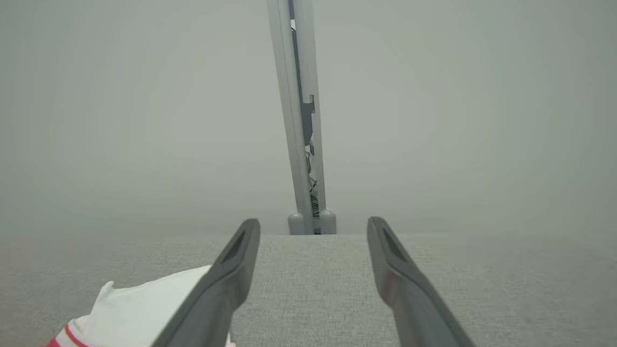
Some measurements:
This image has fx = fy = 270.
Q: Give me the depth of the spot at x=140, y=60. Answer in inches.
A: 20.9 inches
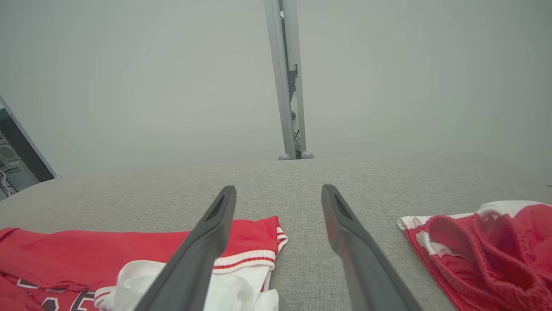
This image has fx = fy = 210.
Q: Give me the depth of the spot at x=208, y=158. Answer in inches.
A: 29.3 inches
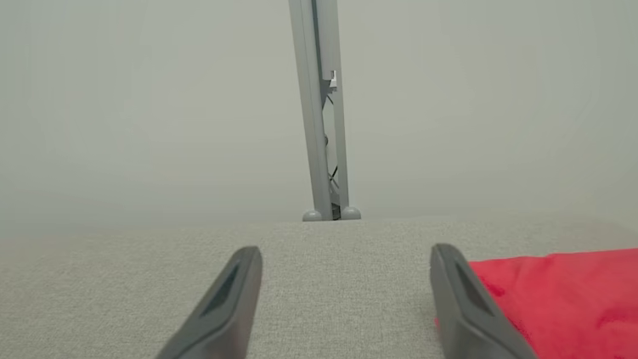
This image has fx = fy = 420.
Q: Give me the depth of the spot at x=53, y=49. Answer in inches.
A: 29.0 inches
